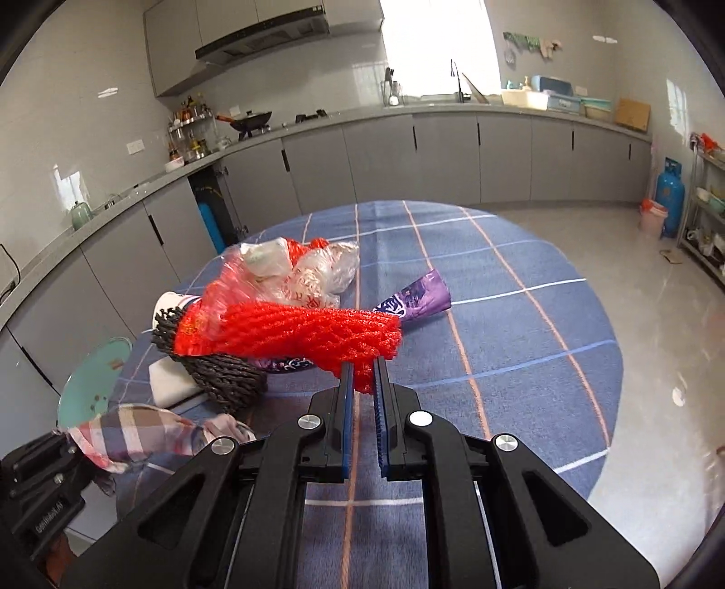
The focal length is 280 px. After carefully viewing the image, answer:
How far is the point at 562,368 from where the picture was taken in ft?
0.572

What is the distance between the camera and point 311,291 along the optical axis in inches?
9.44

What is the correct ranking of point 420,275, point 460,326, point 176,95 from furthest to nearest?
point 176,95
point 420,275
point 460,326

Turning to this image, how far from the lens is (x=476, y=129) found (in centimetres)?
143.6

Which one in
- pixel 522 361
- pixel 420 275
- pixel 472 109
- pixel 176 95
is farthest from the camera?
pixel 176 95

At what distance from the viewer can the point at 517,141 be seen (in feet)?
4.768

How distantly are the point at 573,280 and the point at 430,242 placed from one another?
0.659 feet

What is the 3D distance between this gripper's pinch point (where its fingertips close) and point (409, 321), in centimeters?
12.9

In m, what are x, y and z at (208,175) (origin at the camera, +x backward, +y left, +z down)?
(-1.592, 1.029, -0.837)

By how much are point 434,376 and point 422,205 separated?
358 mm

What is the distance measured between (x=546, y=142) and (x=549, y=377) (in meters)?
2.083

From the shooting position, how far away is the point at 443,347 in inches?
9.02

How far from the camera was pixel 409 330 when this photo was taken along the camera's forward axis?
25.4 centimetres

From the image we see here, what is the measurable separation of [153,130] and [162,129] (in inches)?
4.94

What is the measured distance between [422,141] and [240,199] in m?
1.255

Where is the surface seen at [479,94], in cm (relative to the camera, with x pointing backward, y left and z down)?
(-145.2, -85.0, -143.1)

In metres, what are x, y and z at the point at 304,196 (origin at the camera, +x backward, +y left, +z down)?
(-1.741, 0.358, -0.663)

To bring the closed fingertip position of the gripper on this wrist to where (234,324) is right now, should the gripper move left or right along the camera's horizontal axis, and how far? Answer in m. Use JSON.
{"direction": "left", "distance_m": 0.075}

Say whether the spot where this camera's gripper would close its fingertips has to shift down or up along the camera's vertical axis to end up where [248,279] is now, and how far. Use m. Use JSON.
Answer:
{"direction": "up", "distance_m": 0.054}

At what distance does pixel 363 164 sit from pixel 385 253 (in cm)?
146.0

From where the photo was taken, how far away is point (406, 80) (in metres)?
1.687

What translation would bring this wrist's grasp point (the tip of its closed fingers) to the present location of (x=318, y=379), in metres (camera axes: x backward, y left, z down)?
(-0.100, 0.035, 0.033)

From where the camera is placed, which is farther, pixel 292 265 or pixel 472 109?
pixel 472 109

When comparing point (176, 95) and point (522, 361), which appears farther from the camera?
point (176, 95)

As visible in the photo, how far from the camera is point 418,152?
61.24 inches

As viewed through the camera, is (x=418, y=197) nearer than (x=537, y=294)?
No

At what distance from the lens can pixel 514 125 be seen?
138.9 cm
